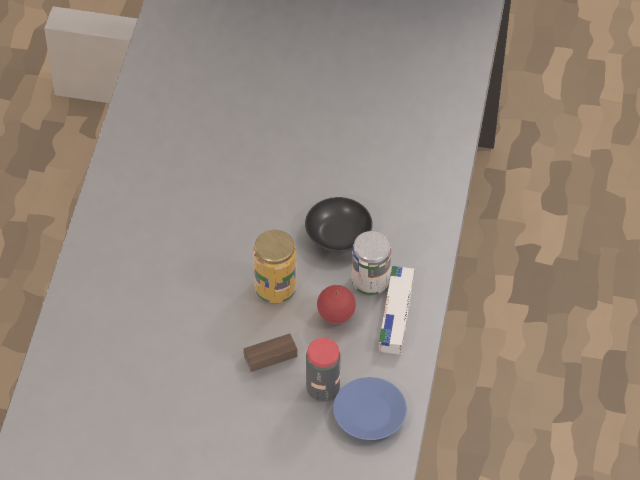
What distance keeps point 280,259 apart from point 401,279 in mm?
282

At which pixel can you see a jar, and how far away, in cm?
(274, 266), 411.4 cm

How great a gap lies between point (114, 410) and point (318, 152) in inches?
31.33

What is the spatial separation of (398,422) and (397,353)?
0.176 m

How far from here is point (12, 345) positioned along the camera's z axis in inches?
196.33

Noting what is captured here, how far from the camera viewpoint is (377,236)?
416.9 centimetres

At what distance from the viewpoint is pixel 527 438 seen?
4.831 metres

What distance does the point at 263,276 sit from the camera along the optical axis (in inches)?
163.39

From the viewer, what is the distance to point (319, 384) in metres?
4.024

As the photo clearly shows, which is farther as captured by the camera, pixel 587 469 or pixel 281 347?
pixel 587 469

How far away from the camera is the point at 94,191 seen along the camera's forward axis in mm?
4402

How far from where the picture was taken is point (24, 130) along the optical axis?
5402 millimetres

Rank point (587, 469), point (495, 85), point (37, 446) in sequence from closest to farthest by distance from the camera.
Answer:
1. point (37, 446)
2. point (587, 469)
3. point (495, 85)

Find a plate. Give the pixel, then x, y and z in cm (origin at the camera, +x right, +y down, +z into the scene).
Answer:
[370,408], at (10.3, 34.4, 406.5)

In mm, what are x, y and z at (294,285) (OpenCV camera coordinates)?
(-54, 96, 4211)

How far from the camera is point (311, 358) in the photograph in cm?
397.4

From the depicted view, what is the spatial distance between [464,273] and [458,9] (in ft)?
2.449

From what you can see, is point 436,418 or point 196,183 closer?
point 196,183

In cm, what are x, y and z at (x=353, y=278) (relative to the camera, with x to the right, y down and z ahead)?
(7.1, 8.2, 422.4)
